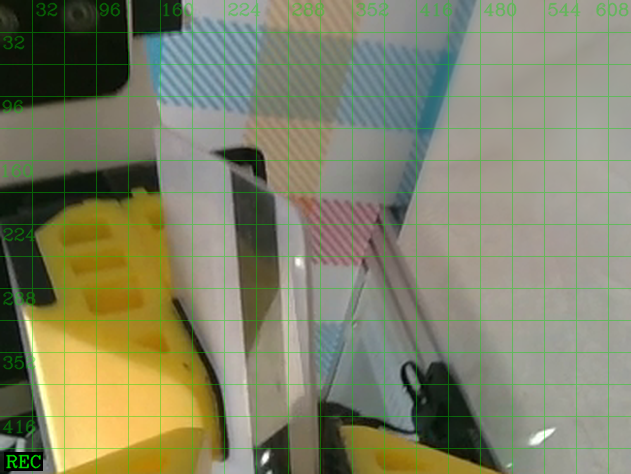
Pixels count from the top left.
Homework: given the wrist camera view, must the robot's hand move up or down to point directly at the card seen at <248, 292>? up
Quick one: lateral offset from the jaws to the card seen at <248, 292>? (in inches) left: 0.1
